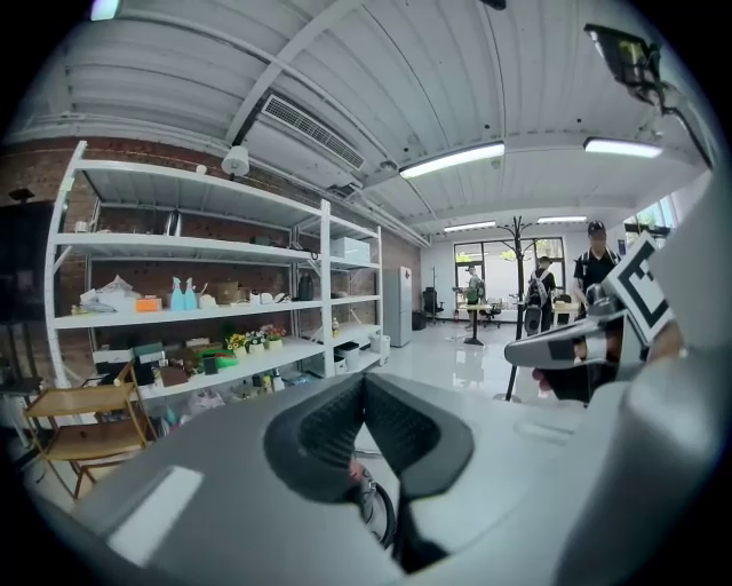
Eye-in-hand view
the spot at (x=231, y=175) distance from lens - 0.89 m
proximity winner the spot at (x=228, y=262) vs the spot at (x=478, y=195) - The spot at (x=228, y=262)
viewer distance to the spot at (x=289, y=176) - 1.63 m
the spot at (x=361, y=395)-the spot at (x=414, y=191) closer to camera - The spot at (x=361, y=395)
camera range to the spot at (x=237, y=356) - 1.10 m
